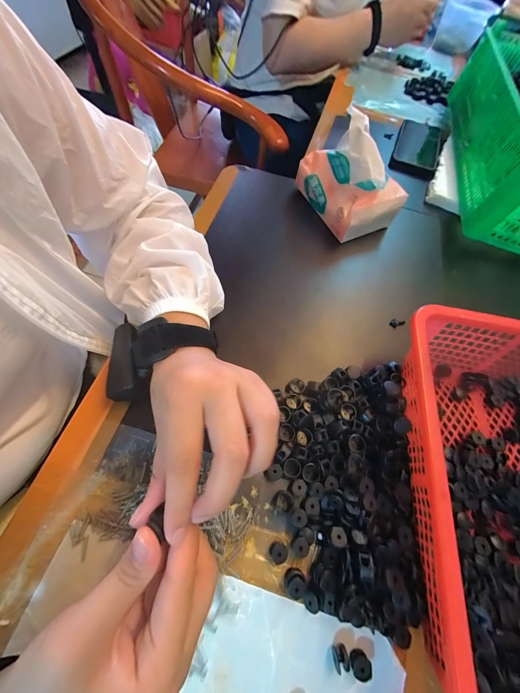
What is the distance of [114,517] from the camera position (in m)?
0.203

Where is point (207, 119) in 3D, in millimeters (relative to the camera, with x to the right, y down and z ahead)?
(-181, -790, 861)

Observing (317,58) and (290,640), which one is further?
(317,58)

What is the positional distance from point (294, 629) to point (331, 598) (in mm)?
34

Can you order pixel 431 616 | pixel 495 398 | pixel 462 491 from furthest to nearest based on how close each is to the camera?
1. pixel 495 398
2. pixel 462 491
3. pixel 431 616

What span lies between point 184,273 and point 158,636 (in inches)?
10.01

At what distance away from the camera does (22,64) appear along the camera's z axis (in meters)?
0.148

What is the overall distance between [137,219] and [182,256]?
0.062 meters

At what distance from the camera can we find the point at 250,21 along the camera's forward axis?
1.908ft

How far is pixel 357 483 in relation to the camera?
0.714 ft

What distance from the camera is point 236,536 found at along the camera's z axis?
0.207 m

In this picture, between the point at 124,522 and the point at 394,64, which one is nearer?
the point at 124,522

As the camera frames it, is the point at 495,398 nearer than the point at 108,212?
No

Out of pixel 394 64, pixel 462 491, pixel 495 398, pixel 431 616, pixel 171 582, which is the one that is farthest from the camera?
pixel 394 64

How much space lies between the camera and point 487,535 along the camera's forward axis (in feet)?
0.699

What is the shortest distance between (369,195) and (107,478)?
1.435ft

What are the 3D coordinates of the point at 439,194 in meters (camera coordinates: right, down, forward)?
(0.298, -0.253, 0.412)

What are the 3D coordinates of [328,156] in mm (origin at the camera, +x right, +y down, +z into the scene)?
(101, -279, 364)

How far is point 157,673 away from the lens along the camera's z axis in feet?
0.384

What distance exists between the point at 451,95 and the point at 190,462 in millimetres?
918

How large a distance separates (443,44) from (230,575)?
1402 mm

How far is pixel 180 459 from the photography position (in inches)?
5.27

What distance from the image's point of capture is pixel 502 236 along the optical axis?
364 mm
